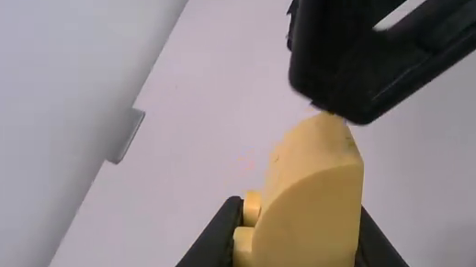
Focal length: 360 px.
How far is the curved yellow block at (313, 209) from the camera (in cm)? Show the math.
Actual size ≈ 1.9 cm
Opposite edges: (262, 205), (359, 213)
Size in pixels = √((359 - 262)² + (213 - 205)²) = 97 px
Distance from the camera = focal length · actual size / size in pixels = 360 · 1.9 / 97 = 7.1 cm
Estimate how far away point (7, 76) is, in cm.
35.4
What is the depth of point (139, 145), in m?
0.401
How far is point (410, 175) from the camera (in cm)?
25.2
